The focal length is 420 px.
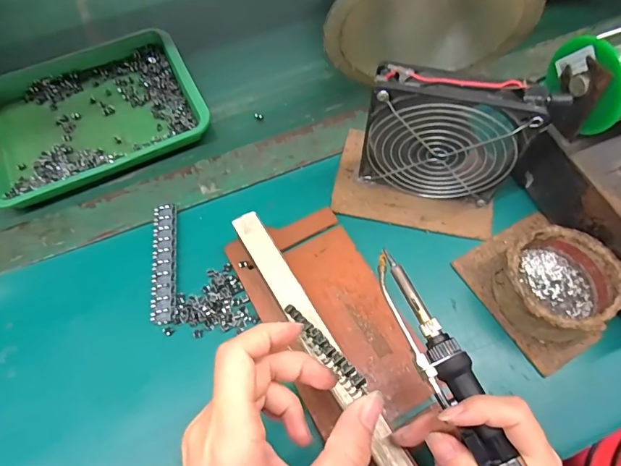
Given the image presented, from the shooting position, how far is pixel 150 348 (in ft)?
1.088

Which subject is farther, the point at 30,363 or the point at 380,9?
the point at 380,9

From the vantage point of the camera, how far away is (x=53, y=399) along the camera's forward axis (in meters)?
0.317

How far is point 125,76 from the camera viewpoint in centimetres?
46.8

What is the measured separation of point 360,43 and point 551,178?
20.8 centimetres

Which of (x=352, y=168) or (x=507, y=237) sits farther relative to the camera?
(x=352, y=168)

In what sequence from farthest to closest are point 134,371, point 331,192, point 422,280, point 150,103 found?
point 150,103 > point 331,192 > point 422,280 > point 134,371

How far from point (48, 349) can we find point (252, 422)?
0.241m

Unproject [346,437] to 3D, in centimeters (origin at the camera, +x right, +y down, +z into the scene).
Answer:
(1.5, 8.6, 17.8)

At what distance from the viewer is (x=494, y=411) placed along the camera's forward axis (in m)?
0.228

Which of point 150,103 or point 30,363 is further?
point 150,103

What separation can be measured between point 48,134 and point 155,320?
0.246 metres

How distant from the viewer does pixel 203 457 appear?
17.6cm

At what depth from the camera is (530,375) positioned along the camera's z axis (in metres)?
0.320

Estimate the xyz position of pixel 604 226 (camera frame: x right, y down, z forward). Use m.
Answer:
(0.223, -0.005, 0.321)

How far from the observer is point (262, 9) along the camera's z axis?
0.598 m

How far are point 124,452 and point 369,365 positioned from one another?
0.187m

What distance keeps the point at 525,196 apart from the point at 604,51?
0.141 meters

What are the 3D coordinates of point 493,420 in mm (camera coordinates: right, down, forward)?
(98, 100, 226)

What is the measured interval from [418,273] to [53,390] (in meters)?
0.301

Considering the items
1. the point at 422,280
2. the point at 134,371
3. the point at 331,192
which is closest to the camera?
the point at 134,371

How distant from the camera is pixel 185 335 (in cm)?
33.7

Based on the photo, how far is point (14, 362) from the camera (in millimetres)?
333
